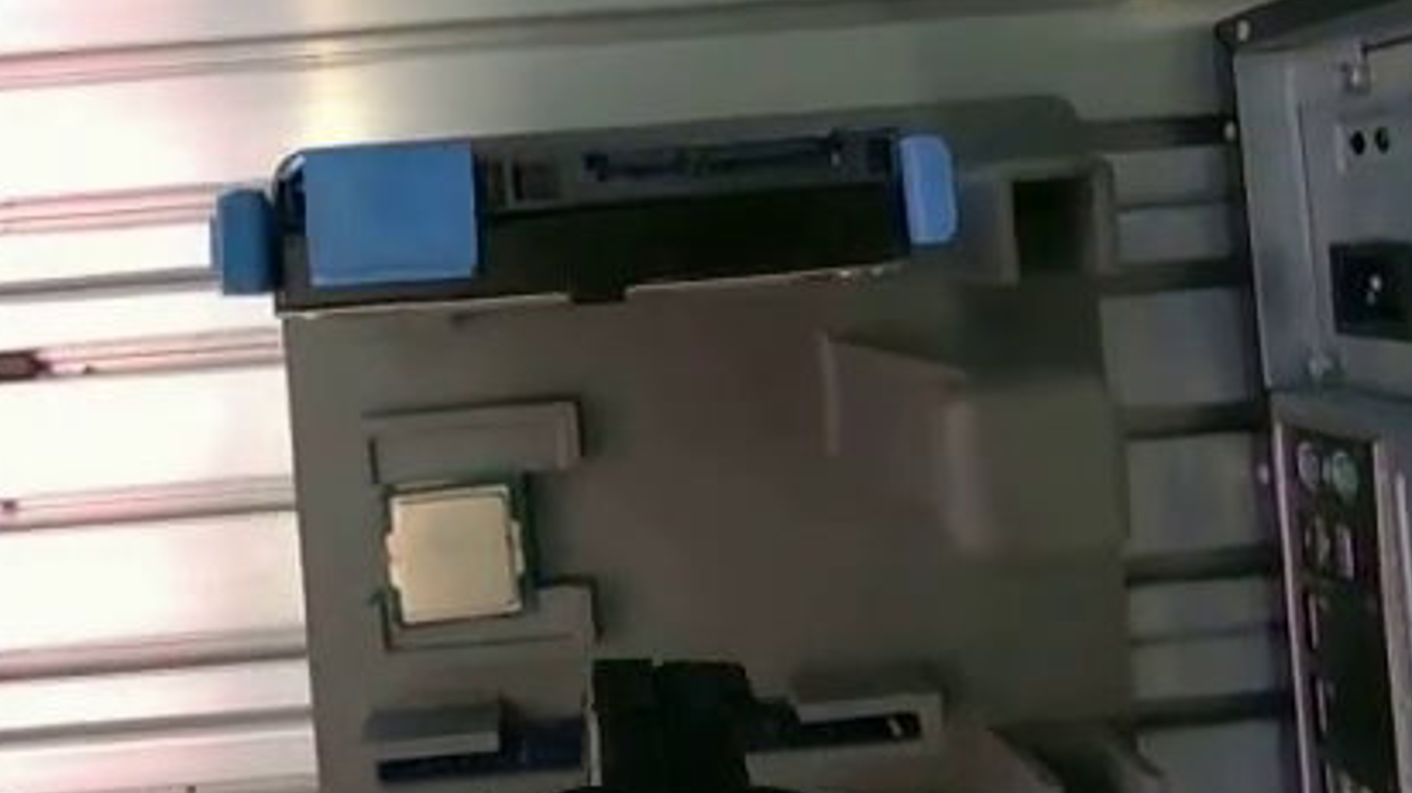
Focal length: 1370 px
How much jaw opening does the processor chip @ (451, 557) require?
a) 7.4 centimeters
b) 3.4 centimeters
b
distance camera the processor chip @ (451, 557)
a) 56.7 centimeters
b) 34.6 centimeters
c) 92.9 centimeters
b
